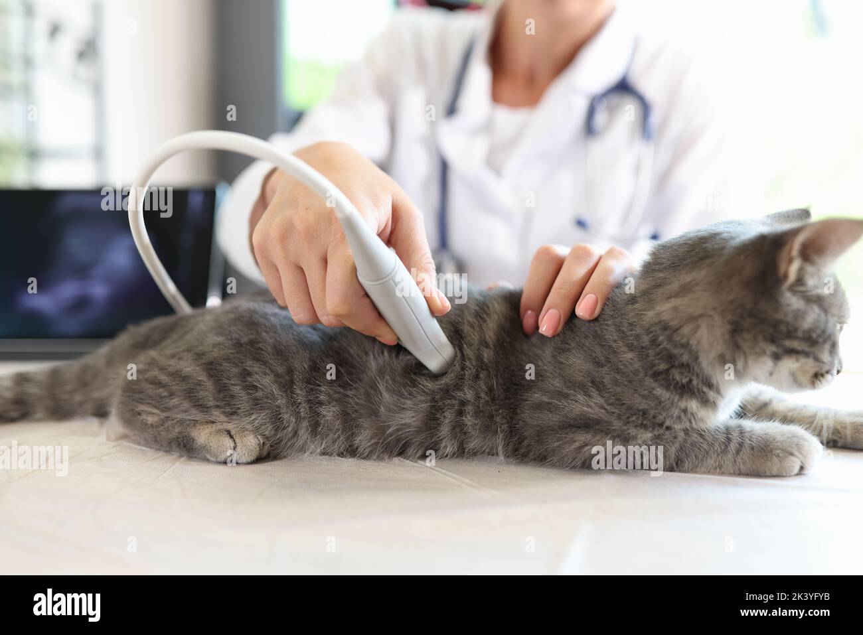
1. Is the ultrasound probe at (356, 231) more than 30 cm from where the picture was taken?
Yes.
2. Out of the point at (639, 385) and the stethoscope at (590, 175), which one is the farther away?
The stethoscope at (590, 175).
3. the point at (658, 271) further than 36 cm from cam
Yes.
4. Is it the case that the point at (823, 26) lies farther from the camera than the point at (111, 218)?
Yes.
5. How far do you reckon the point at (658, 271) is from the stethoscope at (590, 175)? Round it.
Around 39 cm.
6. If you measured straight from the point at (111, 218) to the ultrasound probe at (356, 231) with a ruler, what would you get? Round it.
Around 59 cm.
